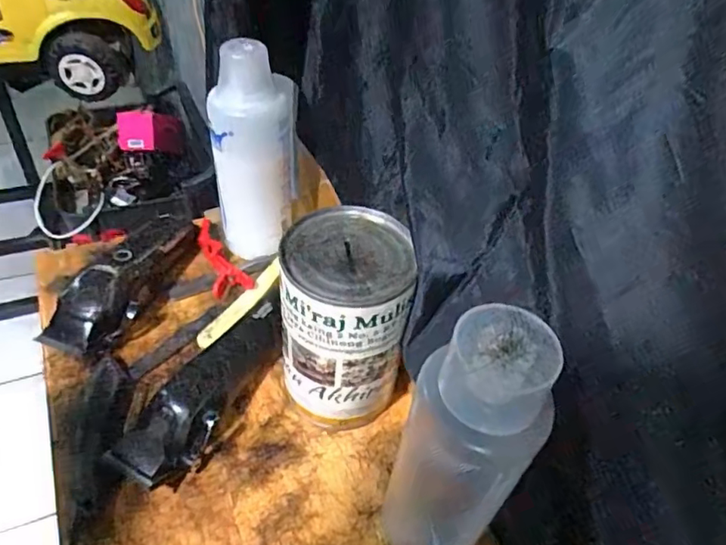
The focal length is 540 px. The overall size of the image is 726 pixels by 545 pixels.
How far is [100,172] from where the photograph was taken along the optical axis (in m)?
1.037

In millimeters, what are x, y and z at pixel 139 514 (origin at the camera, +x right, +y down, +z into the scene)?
(-142, 154, 345)

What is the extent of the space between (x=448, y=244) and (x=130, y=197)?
2.790 ft

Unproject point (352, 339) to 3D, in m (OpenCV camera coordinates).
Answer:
(-0.006, 0.040, 0.324)

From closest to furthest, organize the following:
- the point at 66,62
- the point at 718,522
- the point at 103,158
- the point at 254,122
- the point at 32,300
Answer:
1. the point at 718,522
2. the point at 254,122
3. the point at 103,158
4. the point at 66,62
5. the point at 32,300

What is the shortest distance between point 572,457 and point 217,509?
223mm

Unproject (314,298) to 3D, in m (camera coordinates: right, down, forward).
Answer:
(-0.028, 0.015, 0.307)

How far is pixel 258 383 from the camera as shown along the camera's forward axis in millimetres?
421

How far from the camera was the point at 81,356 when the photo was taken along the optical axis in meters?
0.410

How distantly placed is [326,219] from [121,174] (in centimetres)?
82.3

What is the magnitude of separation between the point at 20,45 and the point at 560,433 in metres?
1.419

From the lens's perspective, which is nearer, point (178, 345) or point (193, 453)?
point (193, 453)

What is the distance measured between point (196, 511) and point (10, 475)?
1349 millimetres

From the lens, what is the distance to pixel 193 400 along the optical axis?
1.205 ft

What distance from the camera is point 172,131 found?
1074 mm

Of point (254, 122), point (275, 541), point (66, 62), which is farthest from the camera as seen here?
point (66, 62)

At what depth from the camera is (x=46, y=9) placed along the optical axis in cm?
126.4

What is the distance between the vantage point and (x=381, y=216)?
35.5 cm

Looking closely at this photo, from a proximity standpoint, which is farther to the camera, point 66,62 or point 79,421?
point 66,62

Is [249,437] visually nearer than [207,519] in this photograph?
No

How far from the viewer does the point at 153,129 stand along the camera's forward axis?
1.044 meters

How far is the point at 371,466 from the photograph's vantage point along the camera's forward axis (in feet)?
1.256

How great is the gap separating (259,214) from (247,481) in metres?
0.228
